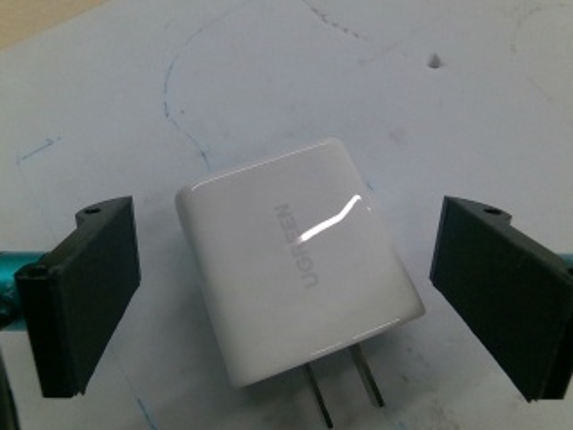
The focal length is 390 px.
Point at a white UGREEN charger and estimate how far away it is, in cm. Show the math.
Pixel: (310, 291)
Edge pixels: (259, 161), (329, 351)
Apparent span = sqrt((329 - 259)^2 + (351 - 161)^2) = 202 px
Real span ≈ 4.7 cm
Depth = focal length * real span / apparent span = 390 * 4.7 / 202 = 9.1 cm
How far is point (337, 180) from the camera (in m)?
0.097
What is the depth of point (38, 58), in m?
0.142
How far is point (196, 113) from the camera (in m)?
0.134
